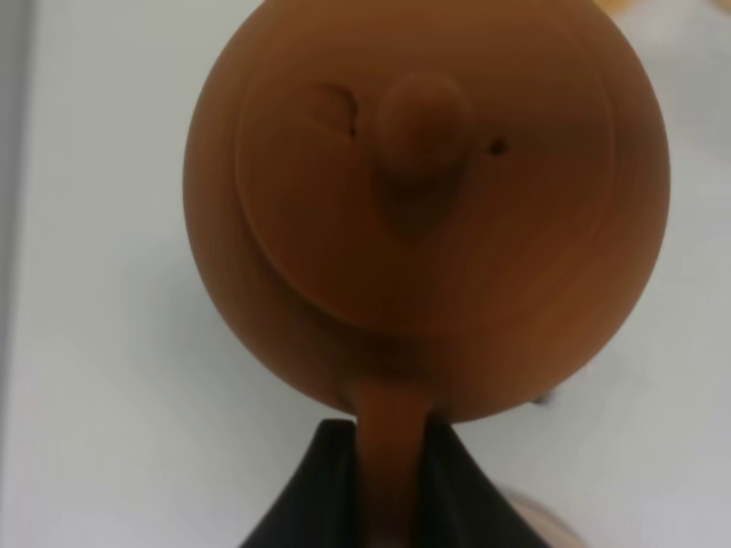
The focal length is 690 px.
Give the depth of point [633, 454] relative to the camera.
Close to 22.7cm.
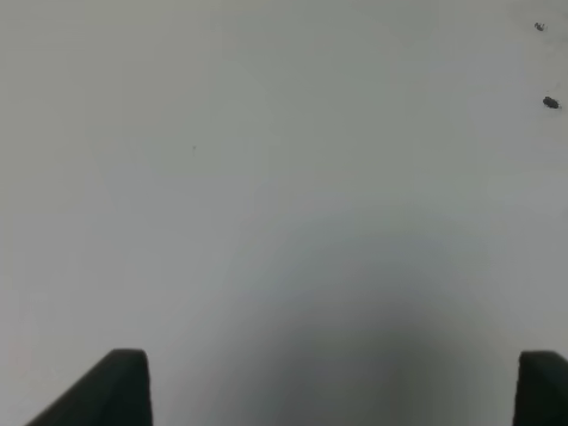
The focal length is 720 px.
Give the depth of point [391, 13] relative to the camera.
Close to 45.2cm.
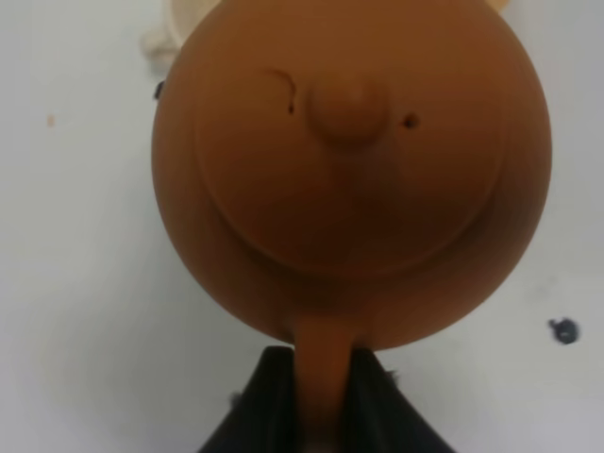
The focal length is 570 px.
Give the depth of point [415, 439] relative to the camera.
Close to 8.5cm.
